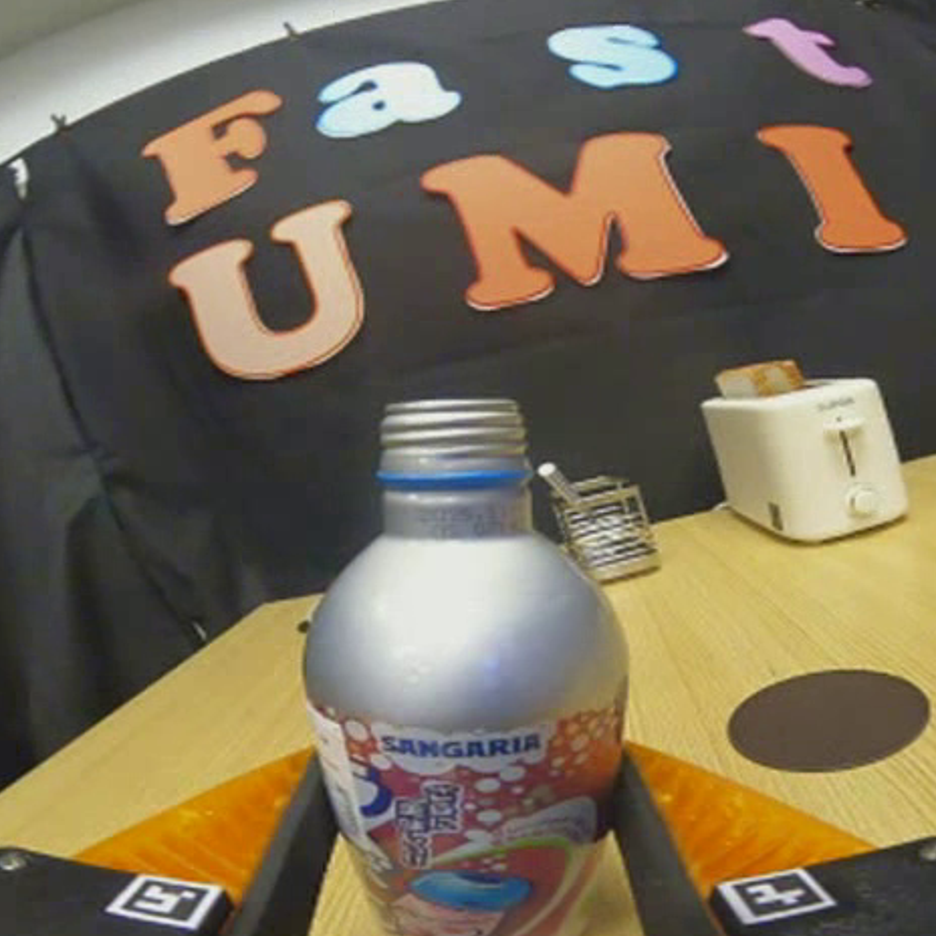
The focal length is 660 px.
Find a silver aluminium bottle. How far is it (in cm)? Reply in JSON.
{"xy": [464, 660], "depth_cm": 9.7}
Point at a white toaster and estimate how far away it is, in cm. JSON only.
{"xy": [807, 458], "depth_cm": 50.2}
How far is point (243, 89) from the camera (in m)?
0.789
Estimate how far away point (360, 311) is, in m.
0.873
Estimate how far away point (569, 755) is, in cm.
10.2
